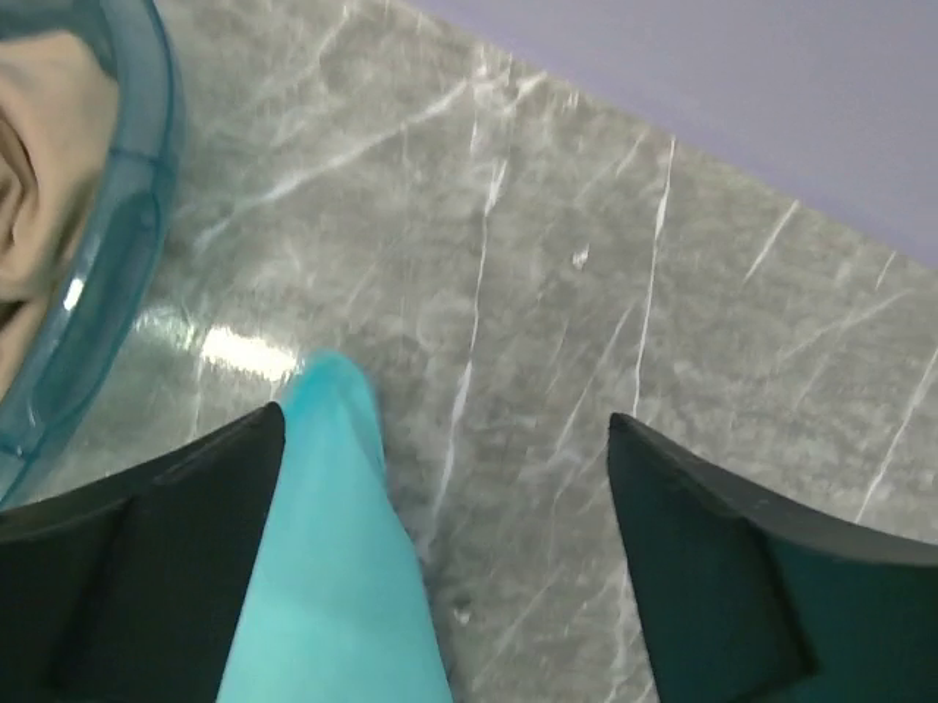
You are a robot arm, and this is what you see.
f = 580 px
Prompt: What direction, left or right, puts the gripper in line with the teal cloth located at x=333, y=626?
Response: Left.

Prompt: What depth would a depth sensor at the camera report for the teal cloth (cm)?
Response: 26.5 cm.

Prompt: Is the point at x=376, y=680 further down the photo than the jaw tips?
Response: Yes.

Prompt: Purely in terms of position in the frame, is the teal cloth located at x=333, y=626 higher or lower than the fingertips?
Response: Lower.

